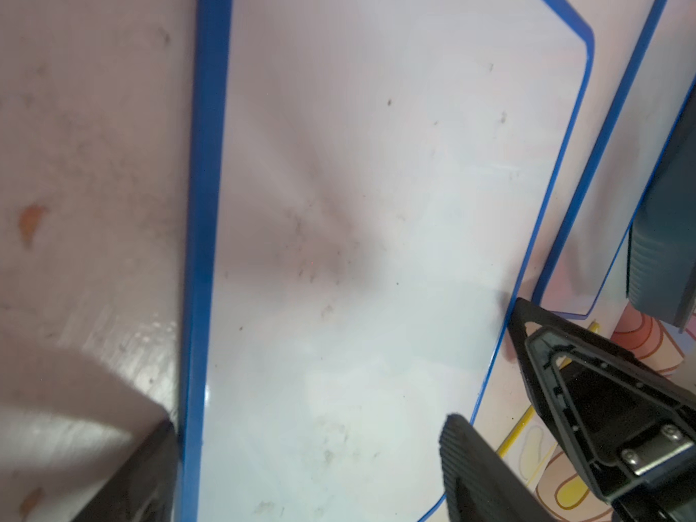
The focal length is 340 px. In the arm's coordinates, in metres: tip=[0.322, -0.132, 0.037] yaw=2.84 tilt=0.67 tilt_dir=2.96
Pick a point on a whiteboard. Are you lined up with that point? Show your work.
Whiteboard: pixel (410, 70)
Spot straight below the gripper: (256, 392)
Offset right in the image ≈ 0.055 m
Offset up in the image ≈ 0.090 m
Image right, in the arm's axes = (cos(yaw), sin(yaw)) = (cos(2.84), sin(2.84)) = (-0.955, 0.297)
Image up, in the arm's axes = (-sin(yaw), cos(yaw)) = (-0.297, -0.955)
Move = offset right × image right + offset up × image up = 0.055 × (-0.955, 0.297) + 0.090 × (-0.297, -0.955) = (-0.079, -0.070) m
New position = tip + move = (0.322, -0.132) + (-0.079, -0.070) = (0.243, -0.202) m
Length of the move = √((-0.079)² + (-0.070)²) = 0.106 m
Lined up (within 0.02 m)? 0.106 ≥ 0.02, so no
